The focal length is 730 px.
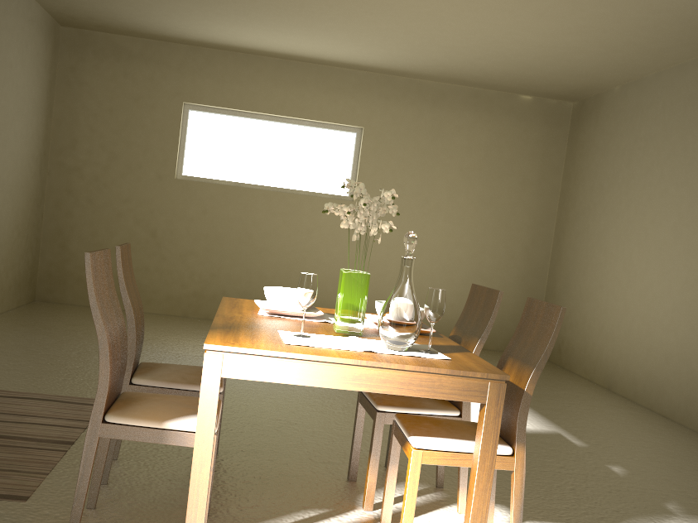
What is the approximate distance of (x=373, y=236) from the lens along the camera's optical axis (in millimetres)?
8452

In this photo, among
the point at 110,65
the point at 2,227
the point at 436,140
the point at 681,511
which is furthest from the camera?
the point at 436,140

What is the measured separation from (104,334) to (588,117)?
6.95 metres

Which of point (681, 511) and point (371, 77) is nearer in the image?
point (681, 511)

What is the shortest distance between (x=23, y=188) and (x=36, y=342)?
207 cm

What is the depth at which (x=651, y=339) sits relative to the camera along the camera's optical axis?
6401 mm

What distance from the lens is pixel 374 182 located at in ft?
27.6

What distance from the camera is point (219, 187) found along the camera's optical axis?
820 cm

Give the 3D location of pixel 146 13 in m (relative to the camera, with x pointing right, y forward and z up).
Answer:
(-1.91, 6.97, 2.34)

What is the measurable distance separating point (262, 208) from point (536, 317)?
569 centimetres

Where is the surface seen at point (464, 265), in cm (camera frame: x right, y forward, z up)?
(135, 861, -5)

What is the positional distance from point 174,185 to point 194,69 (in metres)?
1.29

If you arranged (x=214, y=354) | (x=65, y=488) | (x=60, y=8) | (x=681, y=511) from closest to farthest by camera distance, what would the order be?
(x=214, y=354) → (x=65, y=488) → (x=681, y=511) → (x=60, y=8)

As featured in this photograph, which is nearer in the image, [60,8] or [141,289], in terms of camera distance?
[60,8]

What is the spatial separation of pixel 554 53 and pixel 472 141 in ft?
6.44

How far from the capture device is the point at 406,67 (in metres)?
7.91

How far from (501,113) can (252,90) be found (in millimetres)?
2862

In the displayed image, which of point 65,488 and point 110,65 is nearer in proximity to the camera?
point 65,488

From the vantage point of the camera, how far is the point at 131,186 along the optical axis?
808 cm

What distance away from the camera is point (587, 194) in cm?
798

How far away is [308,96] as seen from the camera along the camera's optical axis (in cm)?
827

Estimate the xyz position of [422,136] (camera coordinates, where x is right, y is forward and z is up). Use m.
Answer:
(0.84, 8.46, 1.42)
